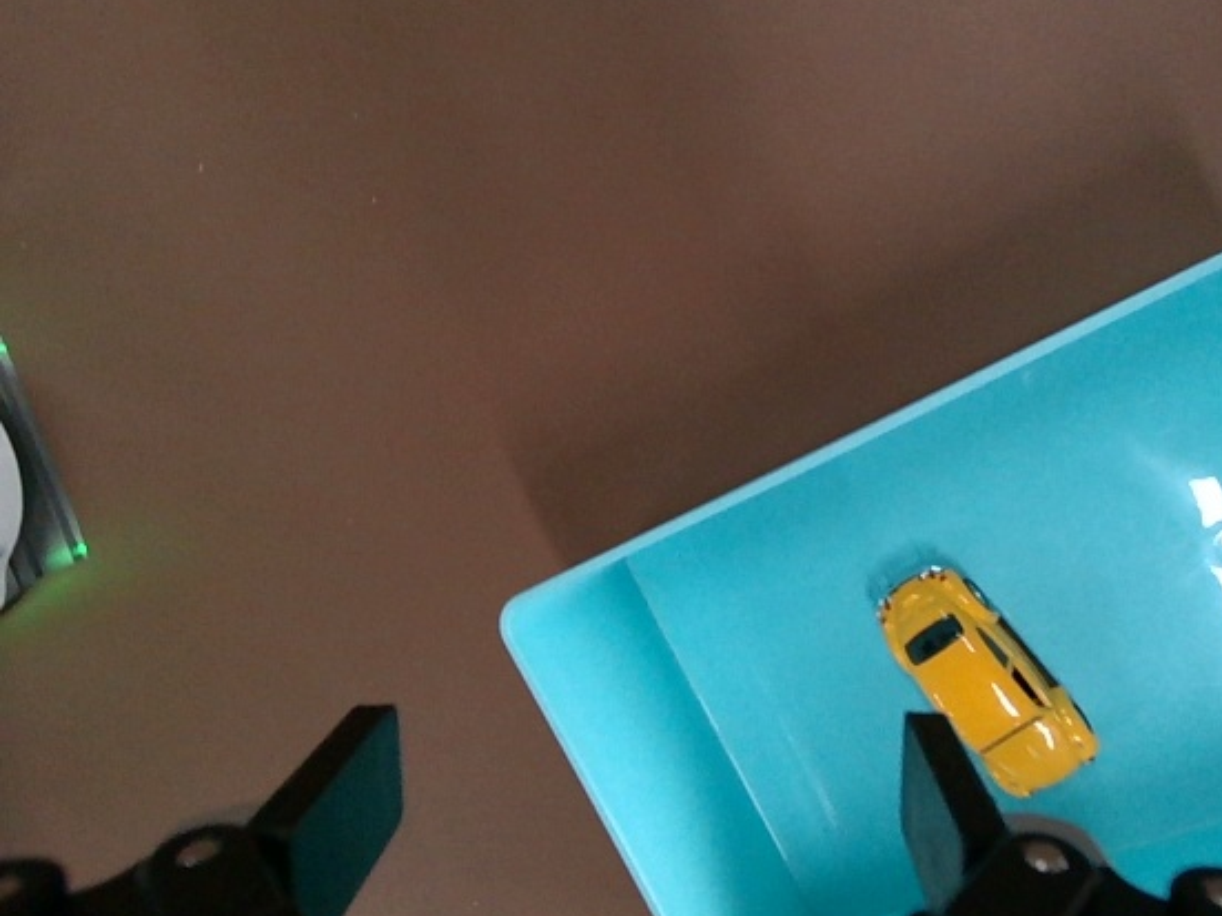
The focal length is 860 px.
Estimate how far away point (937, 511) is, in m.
0.379
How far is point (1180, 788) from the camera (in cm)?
36.9
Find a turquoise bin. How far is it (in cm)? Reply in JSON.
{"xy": [1176, 486], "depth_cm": 35.0}
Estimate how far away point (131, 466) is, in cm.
50.4
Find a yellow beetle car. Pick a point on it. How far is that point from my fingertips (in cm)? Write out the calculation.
Where the fingertips would meet: at (658, 730), depth ≈ 16.4 cm
Yellow beetle car: at (948, 637), depth ≈ 35.9 cm
Ahead = object depth - fingertip depth = 35.9 - 16.4 = 19.5 cm
Right of the fingertips ≈ 10.8 cm
Down from the fingertips ≈ 3.2 cm
Straight-line distance = √(ahead² + right² + down²) = √(19.5² + 10.8² + 3.2²) = 22.5 cm
